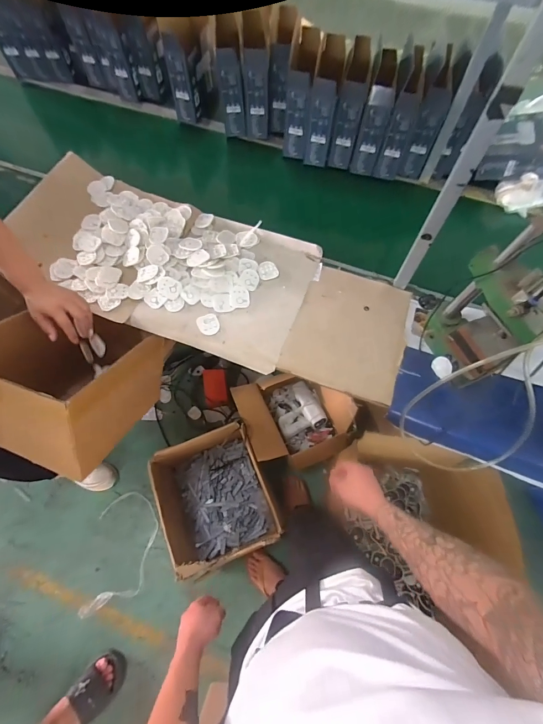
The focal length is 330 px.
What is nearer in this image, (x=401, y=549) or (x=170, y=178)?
(x=401, y=549)

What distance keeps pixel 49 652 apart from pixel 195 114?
1.88 metres

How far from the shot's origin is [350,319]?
0.84 meters

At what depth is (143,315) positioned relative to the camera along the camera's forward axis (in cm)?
82.6

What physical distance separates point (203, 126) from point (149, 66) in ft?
0.80

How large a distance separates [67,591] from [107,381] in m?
1.01

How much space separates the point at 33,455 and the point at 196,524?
683 millimetres

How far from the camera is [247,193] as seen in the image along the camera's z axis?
1.32 metres

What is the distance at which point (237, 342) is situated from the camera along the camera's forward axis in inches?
31.61

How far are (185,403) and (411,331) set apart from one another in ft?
3.41

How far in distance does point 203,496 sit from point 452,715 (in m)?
1.20

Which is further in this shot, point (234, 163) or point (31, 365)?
point (234, 163)

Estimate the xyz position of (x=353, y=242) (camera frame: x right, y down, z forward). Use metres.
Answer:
(0.343, -0.503, 1.385)

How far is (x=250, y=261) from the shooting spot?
2.903ft

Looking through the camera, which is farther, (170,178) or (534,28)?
(170,178)

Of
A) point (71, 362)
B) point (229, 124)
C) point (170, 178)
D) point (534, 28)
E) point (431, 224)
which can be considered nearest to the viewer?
point (534, 28)

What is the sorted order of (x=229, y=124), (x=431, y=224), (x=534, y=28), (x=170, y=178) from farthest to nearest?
(x=170, y=178) > (x=229, y=124) > (x=431, y=224) > (x=534, y=28)

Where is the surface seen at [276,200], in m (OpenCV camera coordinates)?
(0.019, -0.648, 1.326)

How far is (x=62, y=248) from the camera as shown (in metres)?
0.95

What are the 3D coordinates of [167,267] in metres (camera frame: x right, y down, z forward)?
(-0.270, -0.246, 0.860)

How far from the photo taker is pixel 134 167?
1.51 m

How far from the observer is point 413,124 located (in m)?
0.91

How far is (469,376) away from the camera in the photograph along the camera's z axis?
0.73m
